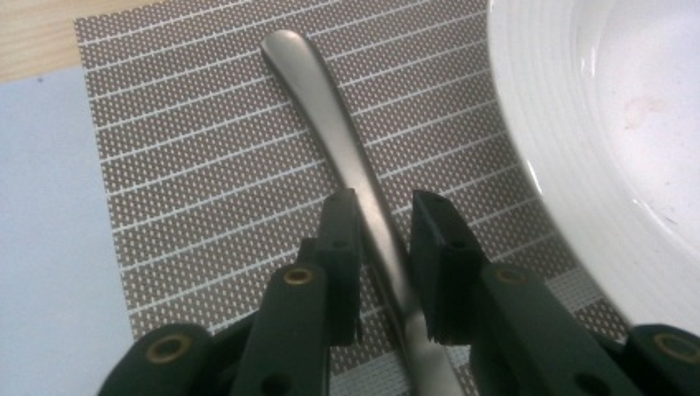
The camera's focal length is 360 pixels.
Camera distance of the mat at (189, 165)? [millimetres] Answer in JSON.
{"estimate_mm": 118}

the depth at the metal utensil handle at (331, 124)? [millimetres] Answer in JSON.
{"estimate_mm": 120}

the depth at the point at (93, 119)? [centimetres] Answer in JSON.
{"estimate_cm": 12.2}

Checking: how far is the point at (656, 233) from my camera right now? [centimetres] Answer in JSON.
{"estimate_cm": 8.7}

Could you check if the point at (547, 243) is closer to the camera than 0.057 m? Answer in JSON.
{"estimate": false}

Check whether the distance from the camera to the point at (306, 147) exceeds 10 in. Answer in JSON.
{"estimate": false}

